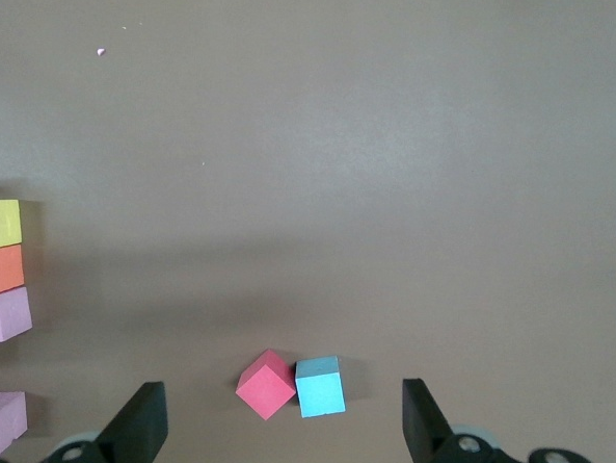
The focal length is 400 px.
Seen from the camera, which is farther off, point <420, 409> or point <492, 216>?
Probably point <492, 216>.
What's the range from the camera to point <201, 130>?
I'd say 56.7 cm.
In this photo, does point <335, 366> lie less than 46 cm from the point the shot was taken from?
no
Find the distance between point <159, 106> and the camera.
I'd estimate 56.2 cm.
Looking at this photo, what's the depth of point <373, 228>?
About 58.3 cm from the camera.
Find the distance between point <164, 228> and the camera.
I'd estimate 58.1 cm.
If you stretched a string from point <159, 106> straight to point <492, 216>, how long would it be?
The distance is about 50.1 cm.
